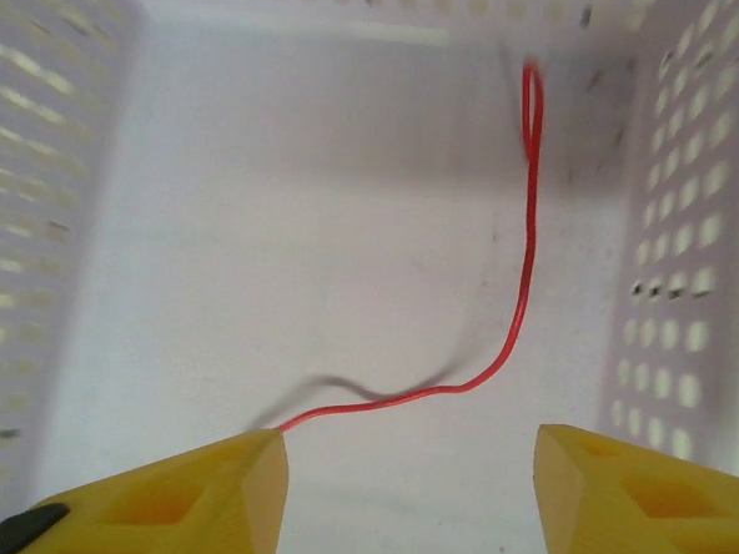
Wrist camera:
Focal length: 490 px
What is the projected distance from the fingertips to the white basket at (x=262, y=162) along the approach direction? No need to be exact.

15 centimetres

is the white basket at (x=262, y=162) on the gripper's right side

Nope

